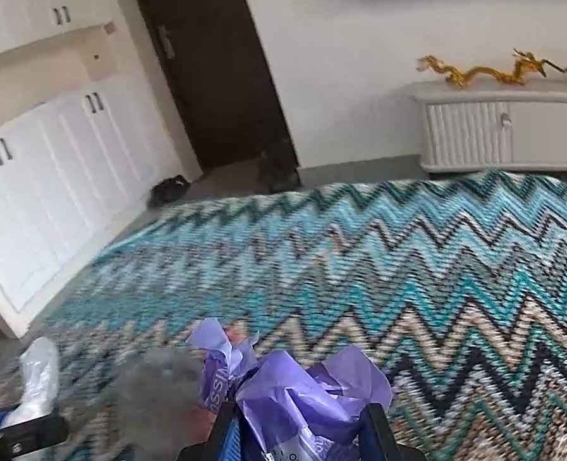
What's the z-distance of point <473, 78> from the camera, in metres?
~1.30 m.

What's the z-distance of point <291, 110> from the camera, in metres?
~1.76 m.

What's the z-distance of point <516, 313> from the camera, in metres?
~0.22 m.

What's the z-distance of point <160, 144> from the camera, in metres?
~2.60 m.

What's the z-distance of point <183, 130> from the camera, in metres?
~2.69 m.

What's the z-distance of point <158, 243> from the camera, in metres?
~0.50 m.

What depth does the camera see point <110, 50> at, in metres?
~2.26 m.

